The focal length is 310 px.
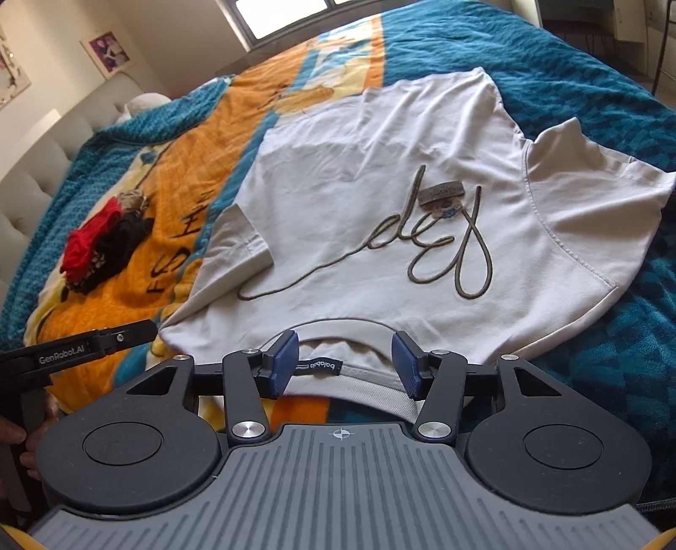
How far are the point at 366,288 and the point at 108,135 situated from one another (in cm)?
160.0

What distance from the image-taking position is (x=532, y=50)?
1.312 feet

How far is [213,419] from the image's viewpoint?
8.46 inches

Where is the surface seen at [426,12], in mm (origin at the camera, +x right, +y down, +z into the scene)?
(330, -1027, 937)

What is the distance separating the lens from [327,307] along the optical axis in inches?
10.13

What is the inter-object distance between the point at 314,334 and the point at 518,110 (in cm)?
37.3

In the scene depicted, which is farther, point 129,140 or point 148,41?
point 148,41

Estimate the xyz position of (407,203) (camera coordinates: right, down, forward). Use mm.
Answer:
(64, -64, 314)

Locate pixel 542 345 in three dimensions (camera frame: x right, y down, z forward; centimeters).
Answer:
(11.2, 4.5, 15.1)

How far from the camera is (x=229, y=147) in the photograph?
699 millimetres

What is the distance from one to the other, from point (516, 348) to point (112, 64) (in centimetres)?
274.3

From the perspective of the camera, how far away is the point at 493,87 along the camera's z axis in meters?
0.371

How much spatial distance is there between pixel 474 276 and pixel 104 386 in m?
0.443

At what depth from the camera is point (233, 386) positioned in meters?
0.074

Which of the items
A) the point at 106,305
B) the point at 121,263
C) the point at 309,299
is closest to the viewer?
the point at 309,299

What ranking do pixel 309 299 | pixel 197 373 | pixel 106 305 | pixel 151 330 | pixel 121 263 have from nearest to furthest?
pixel 197 373 < pixel 151 330 < pixel 309 299 < pixel 106 305 < pixel 121 263

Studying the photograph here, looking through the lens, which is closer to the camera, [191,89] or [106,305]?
[106,305]

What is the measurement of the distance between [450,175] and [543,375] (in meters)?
0.275

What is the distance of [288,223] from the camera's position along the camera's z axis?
37.9 centimetres

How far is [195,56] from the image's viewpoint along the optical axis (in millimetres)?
1827

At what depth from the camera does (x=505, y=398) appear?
0.065 metres

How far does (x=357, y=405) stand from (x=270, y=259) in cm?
20.5

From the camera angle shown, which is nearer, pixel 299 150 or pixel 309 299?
pixel 309 299
